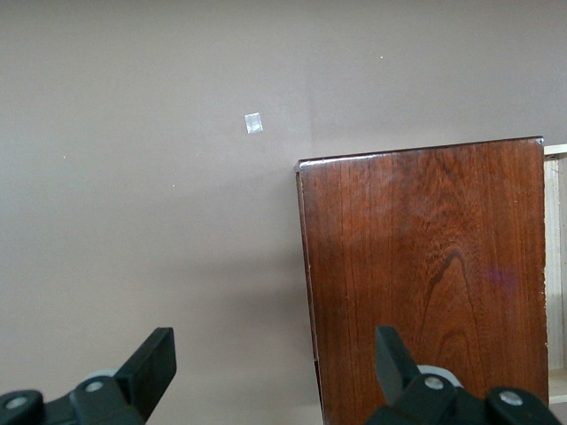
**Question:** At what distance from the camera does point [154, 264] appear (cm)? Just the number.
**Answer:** 57.6

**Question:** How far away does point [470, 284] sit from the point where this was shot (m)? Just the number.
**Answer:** 0.370

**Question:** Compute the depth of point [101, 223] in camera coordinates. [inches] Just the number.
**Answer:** 22.3

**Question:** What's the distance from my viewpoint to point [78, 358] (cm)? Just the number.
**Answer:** 59.3

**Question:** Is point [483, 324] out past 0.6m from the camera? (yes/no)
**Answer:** no

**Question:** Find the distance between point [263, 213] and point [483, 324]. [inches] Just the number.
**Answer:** 13.5

